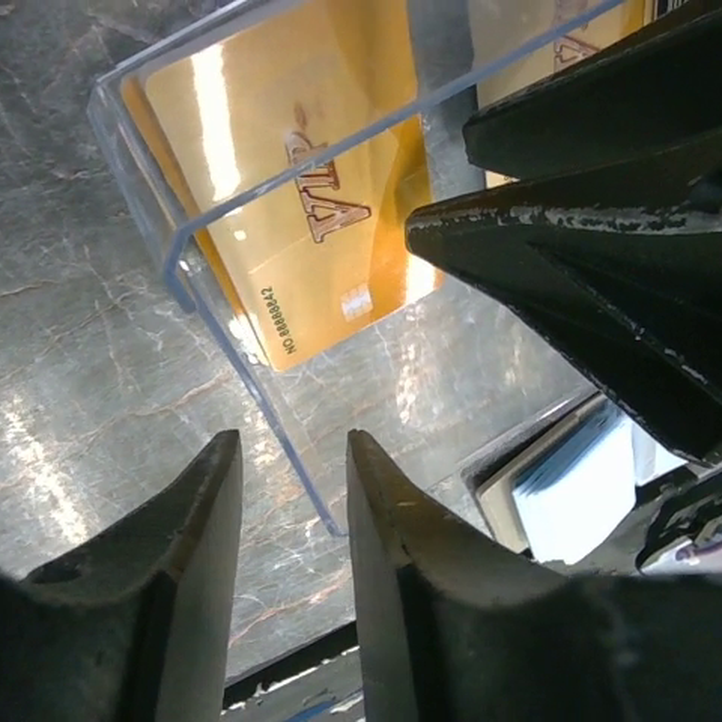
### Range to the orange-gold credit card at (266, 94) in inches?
5.0

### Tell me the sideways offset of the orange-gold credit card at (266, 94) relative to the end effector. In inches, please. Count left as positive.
0.2

